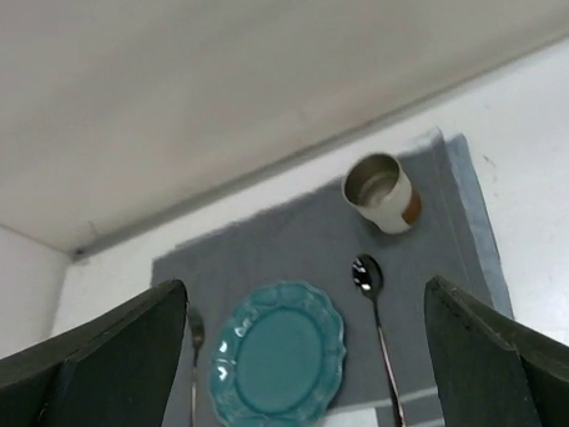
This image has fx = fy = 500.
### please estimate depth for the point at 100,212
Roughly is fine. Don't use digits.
Nine hundred fifty-eight millimetres

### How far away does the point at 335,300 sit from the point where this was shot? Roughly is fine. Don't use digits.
Six hundred twenty-one millimetres

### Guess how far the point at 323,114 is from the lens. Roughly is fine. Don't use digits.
Seven hundred fifty-two millimetres

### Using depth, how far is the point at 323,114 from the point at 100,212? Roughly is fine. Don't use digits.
Four hundred eighty millimetres

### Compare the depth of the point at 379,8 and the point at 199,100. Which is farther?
The point at 199,100

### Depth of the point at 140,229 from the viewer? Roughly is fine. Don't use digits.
Nine hundred fifty-three millimetres

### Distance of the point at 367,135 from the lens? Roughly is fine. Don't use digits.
Seven hundred thirty-five millimetres

